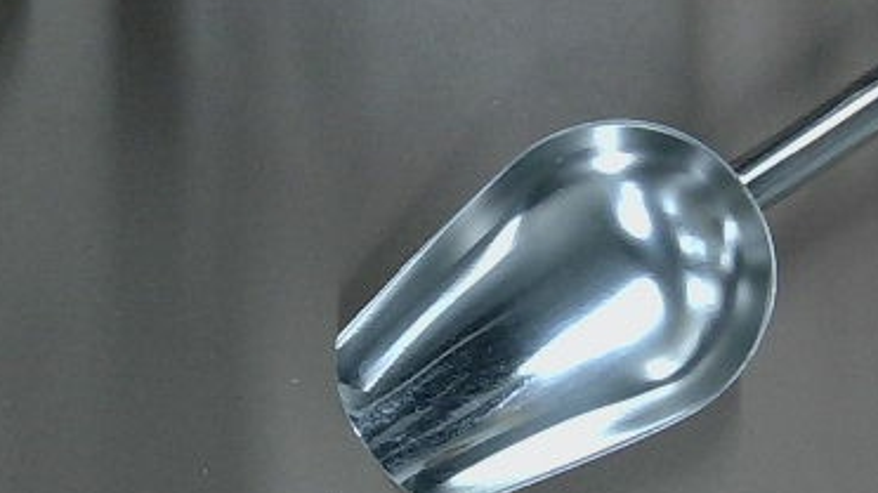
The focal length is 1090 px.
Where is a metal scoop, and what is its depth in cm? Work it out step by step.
Location: (553, 319)
Edge pixels: (633, 120), (751, 357)
Apparent span = sqrt((751 - 633)**2 + (357 - 120)**2) = 265 px
Real span ~ 8.3 cm
Depth = focal length * real span / apparent span = 1090 * 8.3 / 265 = 34.1 cm
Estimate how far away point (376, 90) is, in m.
0.378
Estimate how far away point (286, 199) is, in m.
0.376
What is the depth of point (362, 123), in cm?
37.7
